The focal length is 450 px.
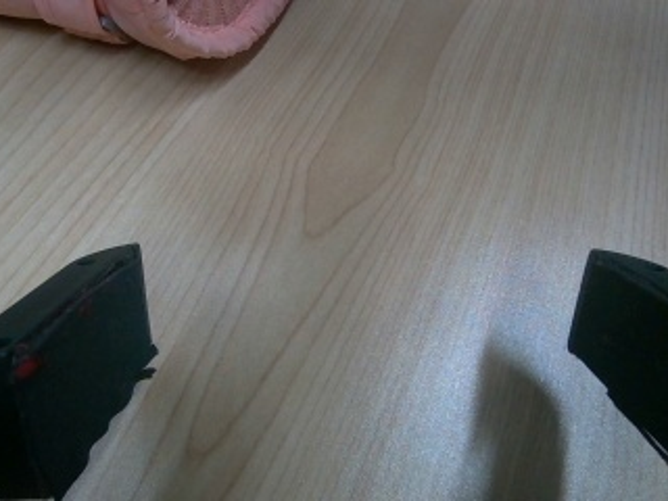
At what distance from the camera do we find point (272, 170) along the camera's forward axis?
13.1cm

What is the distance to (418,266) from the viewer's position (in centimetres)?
11.7

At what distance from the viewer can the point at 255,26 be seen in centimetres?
14.9

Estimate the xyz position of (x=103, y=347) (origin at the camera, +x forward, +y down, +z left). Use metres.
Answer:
(0.072, 0.016, 0.037)

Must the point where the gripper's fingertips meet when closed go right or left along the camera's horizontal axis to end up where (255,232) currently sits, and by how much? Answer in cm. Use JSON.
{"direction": "left", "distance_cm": 2.6}

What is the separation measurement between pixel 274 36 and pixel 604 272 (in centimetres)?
13.4

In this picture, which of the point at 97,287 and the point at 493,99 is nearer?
the point at 97,287

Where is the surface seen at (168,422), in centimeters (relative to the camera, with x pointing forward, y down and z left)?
(9.4, 3.6, 3.5)

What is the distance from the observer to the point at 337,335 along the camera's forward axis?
10.7 cm

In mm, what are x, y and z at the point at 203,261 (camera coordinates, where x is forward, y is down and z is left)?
(114, 3, 33)

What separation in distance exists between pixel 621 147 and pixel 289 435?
0.430 ft

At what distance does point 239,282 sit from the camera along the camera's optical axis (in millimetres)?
112

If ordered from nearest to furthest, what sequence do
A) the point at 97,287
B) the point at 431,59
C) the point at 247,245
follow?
the point at 97,287 < the point at 247,245 < the point at 431,59

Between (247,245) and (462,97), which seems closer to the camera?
(247,245)

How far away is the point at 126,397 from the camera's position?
8.0 centimetres

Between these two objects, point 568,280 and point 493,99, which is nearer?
point 568,280

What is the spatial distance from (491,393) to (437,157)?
69mm

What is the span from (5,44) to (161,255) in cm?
10.9

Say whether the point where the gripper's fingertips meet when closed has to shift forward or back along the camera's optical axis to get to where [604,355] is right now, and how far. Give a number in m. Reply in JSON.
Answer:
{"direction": "back", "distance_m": 0.030}

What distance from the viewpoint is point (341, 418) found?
9.7 cm

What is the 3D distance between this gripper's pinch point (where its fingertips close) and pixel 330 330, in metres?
0.01

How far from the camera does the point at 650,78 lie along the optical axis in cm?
16.1

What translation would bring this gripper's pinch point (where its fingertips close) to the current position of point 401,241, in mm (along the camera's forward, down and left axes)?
(7, -10, -13)

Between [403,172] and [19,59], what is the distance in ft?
0.44

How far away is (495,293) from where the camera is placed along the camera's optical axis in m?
0.12

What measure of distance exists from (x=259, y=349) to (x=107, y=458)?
3.8cm

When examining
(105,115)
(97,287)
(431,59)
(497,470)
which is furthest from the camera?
(431,59)
